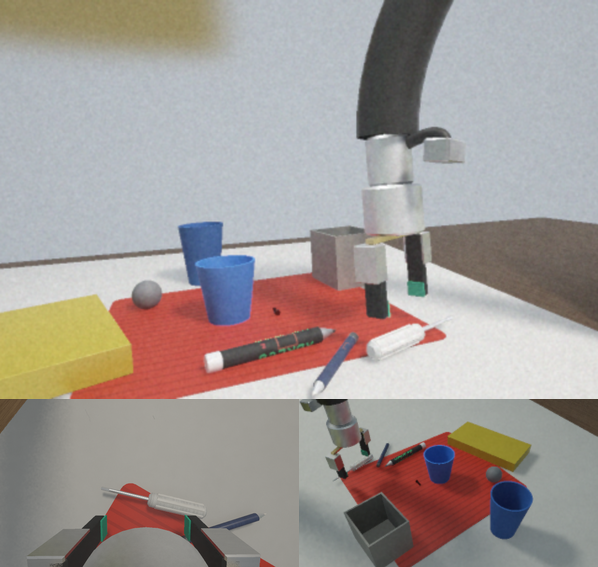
(1) What distance separates the screwdriver seen at (167,504) from the pen seen at (237,522)? Report lengths in cm.
Solution: About 9.8 centimetres
(2) What's the distance between the surface at (281,429) and the surface at (223,399)? Report lengths in cm.
Solution: About 8.9 centimetres
(3) Does the gap between the lens and the screwdriver seen at (167,504) exceed 11 centimetres? Write 1 for yes and 0 for no.
Solution: 1
